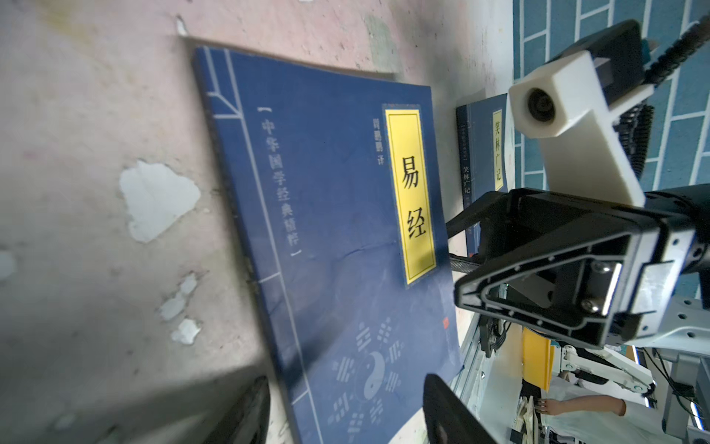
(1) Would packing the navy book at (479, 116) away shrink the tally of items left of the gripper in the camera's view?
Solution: no
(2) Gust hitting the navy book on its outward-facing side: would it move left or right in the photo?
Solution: left
